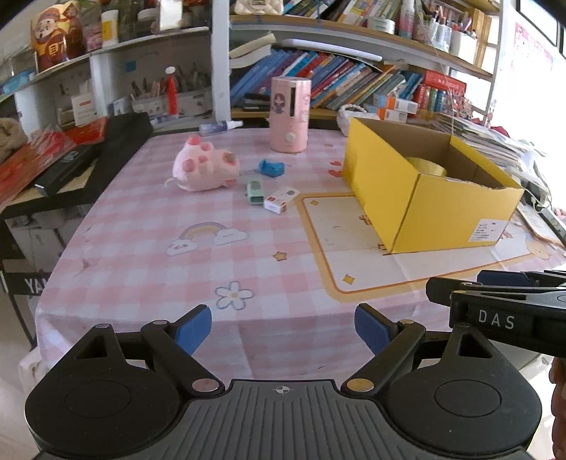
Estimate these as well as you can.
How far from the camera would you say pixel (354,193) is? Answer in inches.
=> 17.2
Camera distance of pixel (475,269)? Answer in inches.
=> 12.6
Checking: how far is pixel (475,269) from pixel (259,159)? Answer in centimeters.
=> 45.3
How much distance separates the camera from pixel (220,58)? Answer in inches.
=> 21.8
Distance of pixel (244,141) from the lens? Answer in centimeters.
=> 61.6
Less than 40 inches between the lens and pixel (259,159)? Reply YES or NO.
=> YES.
